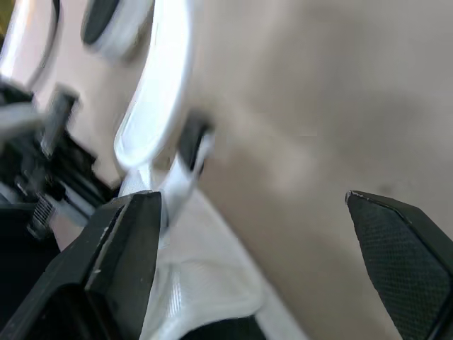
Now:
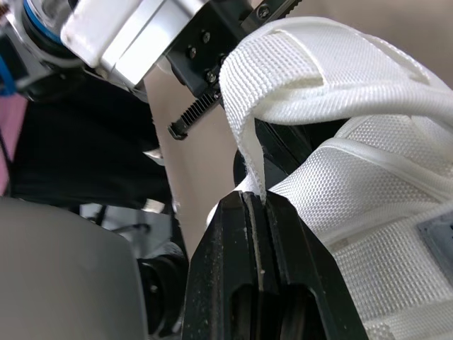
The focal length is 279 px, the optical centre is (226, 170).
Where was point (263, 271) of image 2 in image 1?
on the gripper
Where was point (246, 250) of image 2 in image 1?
on the gripper
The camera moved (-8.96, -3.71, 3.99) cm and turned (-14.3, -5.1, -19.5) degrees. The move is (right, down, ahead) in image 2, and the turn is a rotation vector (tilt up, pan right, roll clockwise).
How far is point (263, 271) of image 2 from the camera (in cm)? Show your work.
In image 1: it moves with the camera, so can't triangulate
Depth by eye ≈ 6.0 cm
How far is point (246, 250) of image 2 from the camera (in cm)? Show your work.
In image 1: it moves with the camera, so can't triangulate
Depth by eye ≈ 6.2 cm
